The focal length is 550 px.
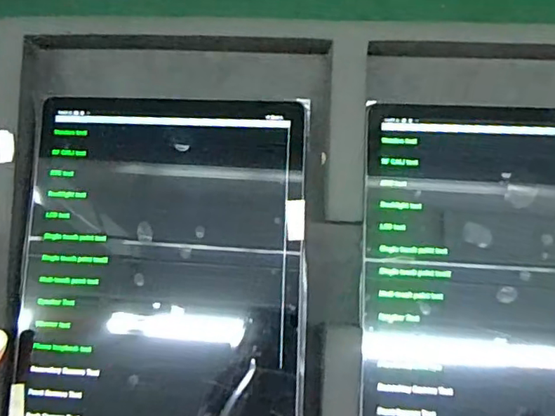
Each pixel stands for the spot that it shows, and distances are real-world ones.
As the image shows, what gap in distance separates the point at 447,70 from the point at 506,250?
0.119m

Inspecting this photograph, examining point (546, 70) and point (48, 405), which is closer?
point (48, 405)

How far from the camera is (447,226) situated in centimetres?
33.2

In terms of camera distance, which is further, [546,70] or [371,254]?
[546,70]

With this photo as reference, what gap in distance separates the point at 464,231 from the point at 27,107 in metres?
0.274

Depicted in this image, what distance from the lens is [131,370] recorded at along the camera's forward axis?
1.006ft

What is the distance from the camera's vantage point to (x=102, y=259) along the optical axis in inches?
12.77

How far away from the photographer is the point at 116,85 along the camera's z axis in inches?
13.68

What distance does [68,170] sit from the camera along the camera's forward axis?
1.088 ft

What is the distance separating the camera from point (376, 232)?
33.1 cm

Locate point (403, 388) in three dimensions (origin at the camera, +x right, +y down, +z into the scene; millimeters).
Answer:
(71, 103, 311)

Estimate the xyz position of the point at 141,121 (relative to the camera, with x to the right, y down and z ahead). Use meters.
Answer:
(-0.087, -0.054, 0.343)

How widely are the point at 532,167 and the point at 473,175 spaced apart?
34 millimetres

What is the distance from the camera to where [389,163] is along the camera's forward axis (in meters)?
0.337

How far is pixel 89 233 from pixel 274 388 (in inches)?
5.75

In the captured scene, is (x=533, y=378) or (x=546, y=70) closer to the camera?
(x=533, y=378)

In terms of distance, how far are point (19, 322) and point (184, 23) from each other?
8.55 inches

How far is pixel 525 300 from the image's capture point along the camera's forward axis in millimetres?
323

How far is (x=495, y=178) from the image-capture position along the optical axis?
1.107ft

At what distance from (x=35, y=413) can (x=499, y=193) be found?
302 mm

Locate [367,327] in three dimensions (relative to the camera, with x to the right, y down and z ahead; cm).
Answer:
(5.1, 7.0, 31.7)
